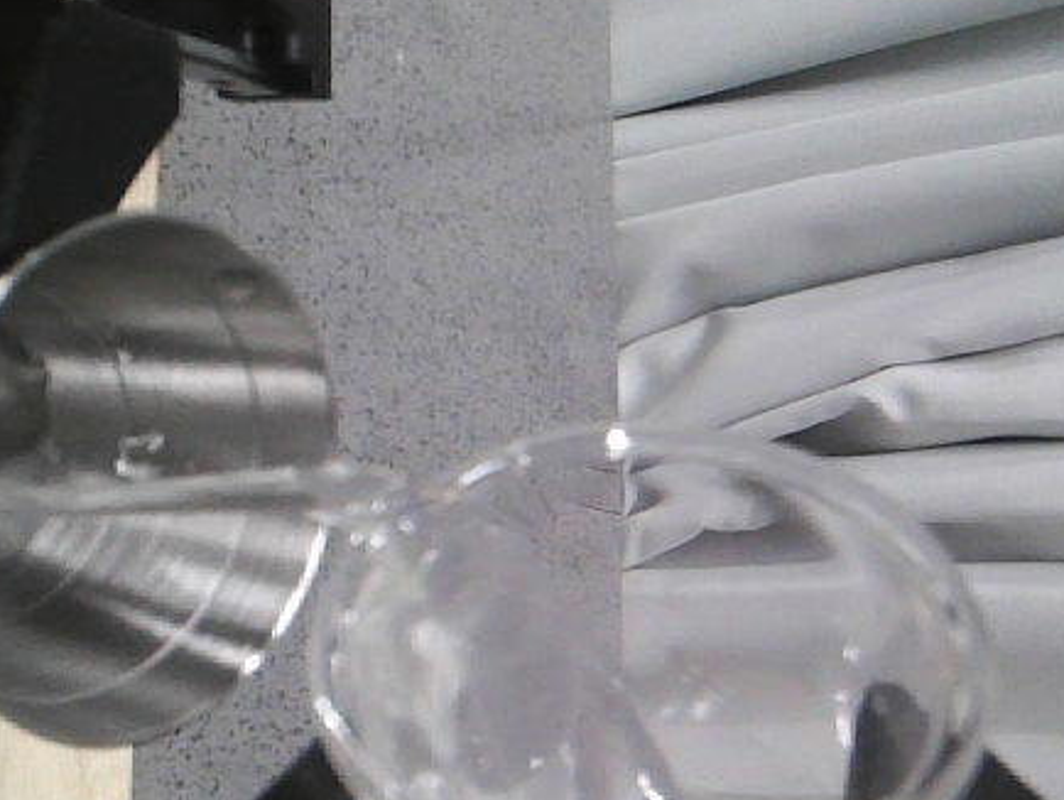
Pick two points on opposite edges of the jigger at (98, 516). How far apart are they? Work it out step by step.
True size ≈ 4.4 cm
Opposite edges: (98, 222), (98, 744)
Size in pixels = 744 − 222 = 522 px
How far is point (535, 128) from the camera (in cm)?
53.3
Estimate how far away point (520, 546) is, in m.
0.111
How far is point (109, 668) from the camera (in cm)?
11.0
